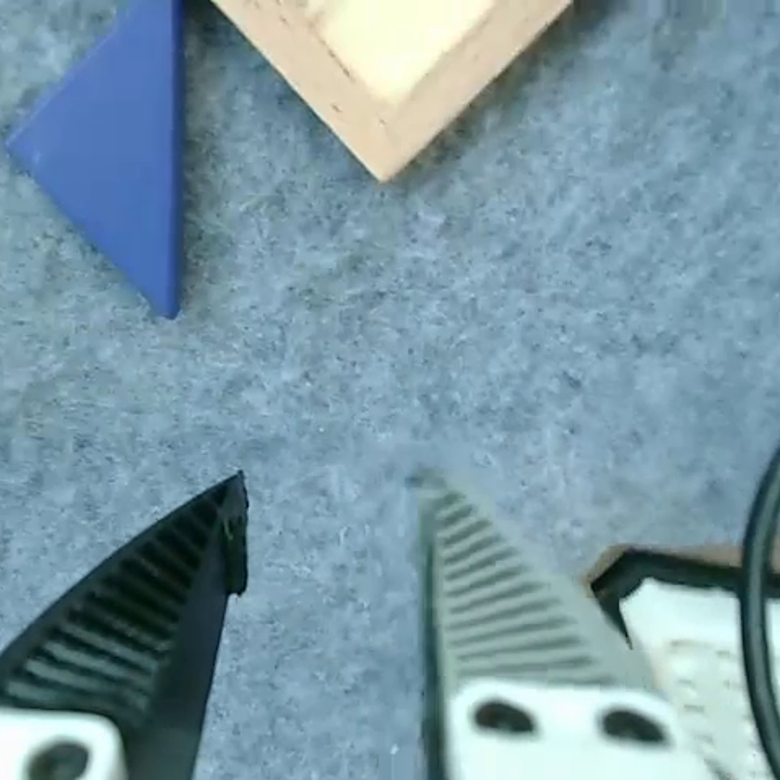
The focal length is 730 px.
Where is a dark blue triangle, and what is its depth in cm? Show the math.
Position in the image: (119, 147)
Opposite edges: (15, 159), (181, 159)
Size in pixels = 181 - 15 = 166 px
Actual size ≈ 3.3 cm
Depth = focal length × actual size / size in pixels = 730 × 3.3 / 166 = 14.5 cm
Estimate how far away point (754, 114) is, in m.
0.138
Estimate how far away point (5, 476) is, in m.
0.181
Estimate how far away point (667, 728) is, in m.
0.071
